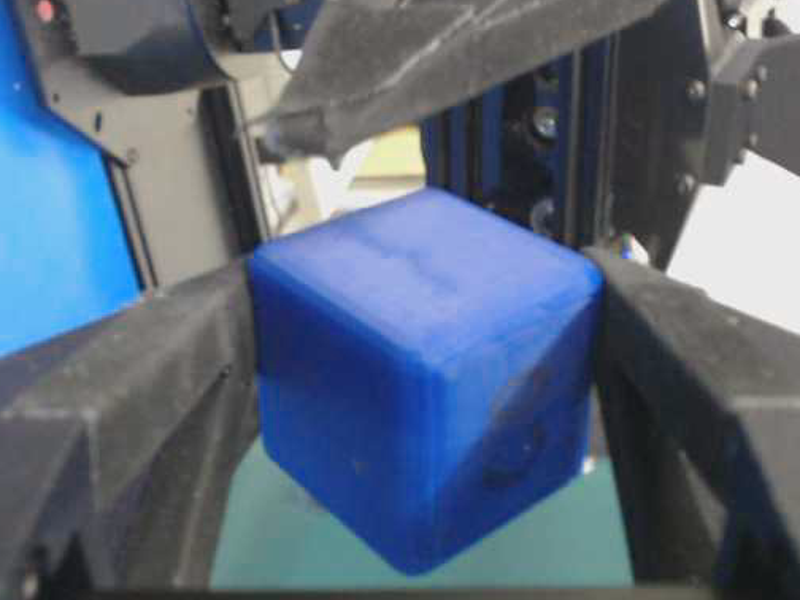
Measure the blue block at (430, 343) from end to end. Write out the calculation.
Physical size ≈ 5.6 cm
Edge pixels: (419, 193), (446, 559)
Size in pixels = √((446 − 419)² + (559 − 193)²) = 367 px
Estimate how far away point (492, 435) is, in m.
0.142
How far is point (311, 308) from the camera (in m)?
0.141
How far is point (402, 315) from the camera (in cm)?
13.5
